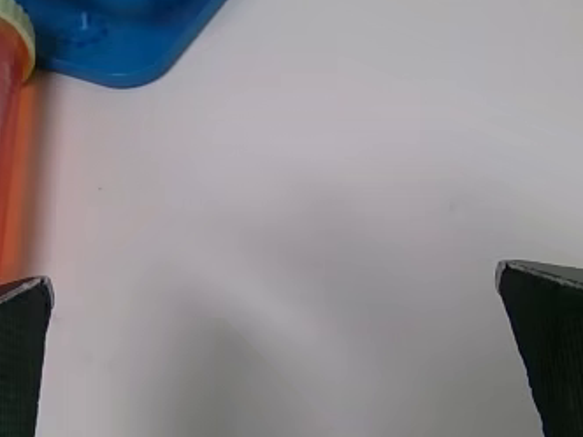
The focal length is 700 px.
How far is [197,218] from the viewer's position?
7.20 inches

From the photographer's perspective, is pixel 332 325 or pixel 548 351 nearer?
pixel 548 351

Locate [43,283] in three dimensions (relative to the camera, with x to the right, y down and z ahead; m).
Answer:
(-0.036, 0.009, 0.096)

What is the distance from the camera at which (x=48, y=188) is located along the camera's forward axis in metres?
0.19

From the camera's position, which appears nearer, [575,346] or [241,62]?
[575,346]

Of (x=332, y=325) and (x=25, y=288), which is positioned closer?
(x=25, y=288)

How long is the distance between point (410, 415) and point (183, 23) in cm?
14.8

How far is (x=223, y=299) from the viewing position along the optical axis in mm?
166

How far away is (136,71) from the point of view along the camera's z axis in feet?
0.71

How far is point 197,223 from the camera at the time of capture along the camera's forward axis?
181 millimetres

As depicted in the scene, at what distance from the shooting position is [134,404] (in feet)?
0.48

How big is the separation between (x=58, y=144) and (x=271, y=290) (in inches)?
3.23

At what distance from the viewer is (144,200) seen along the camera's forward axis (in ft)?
0.61

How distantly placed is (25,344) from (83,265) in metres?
0.09

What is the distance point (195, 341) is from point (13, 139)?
0.274 ft

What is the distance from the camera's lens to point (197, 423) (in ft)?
0.47

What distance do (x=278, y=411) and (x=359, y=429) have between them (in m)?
0.02

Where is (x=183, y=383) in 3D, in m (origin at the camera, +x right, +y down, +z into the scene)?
(-0.024, 0.037, 0.151)

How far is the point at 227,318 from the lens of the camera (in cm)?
16.2

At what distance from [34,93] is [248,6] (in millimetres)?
79

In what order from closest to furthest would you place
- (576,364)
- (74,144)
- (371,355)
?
1. (576,364)
2. (371,355)
3. (74,144)

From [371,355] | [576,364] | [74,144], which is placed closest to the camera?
[576,364]

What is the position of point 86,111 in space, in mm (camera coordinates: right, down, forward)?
(-63, -33, 211)
